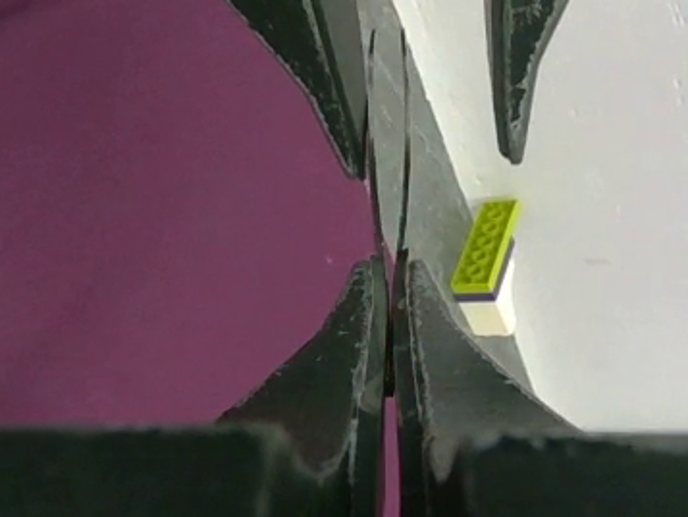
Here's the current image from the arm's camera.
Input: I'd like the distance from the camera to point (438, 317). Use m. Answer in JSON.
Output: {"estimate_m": 0.112}
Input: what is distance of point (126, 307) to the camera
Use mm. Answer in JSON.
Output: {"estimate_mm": 361}
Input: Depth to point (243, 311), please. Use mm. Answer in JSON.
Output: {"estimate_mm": 424}
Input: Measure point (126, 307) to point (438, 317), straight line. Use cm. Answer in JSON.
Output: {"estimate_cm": 27.0}
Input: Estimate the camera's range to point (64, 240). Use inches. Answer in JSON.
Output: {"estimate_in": 13.2}
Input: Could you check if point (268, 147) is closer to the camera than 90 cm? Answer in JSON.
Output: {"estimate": true}
